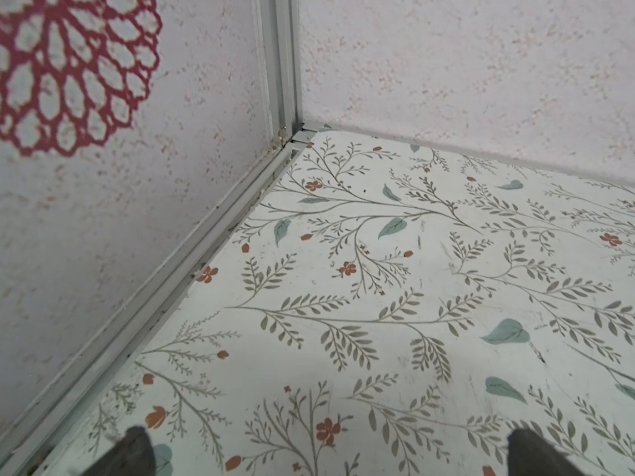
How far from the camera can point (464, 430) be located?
0.661ft

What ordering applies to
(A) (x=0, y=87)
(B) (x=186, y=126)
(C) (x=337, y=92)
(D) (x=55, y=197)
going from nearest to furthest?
(A) (x=0, y=87)
(D) (x=55, y=197)
(B) (x=186, y=126)
(C) (x=337, y=92)

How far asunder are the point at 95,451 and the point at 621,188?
46.1 cm

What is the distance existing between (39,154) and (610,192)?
464 millimetres

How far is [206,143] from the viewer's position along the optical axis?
1.285ft

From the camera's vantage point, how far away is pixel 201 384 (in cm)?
22.8

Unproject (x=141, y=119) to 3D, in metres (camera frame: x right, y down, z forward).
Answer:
(-0.141, -0.090, 0.311)

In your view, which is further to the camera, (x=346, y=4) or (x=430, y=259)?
(x=346, y=4)

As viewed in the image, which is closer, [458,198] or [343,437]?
[343,437]

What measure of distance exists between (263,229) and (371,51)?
0.24 metres

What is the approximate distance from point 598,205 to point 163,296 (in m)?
0.39

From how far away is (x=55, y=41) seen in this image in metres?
0.24

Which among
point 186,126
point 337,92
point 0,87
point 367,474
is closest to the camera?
point 367,474

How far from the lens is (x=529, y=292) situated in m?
0.26

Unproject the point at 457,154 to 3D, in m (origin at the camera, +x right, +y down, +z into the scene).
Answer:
(0.152, -0.086, 0.398)

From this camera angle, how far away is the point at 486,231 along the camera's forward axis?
0.31 meters

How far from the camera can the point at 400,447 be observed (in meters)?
0.20

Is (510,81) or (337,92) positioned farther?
(337,92)

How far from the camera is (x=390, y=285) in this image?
275 mm

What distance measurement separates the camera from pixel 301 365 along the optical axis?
233 mm

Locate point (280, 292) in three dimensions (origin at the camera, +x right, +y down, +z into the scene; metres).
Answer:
(-0.027, 0.037, 0.274)

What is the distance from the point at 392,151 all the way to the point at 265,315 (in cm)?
23.1

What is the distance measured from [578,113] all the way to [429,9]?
18.3 cm
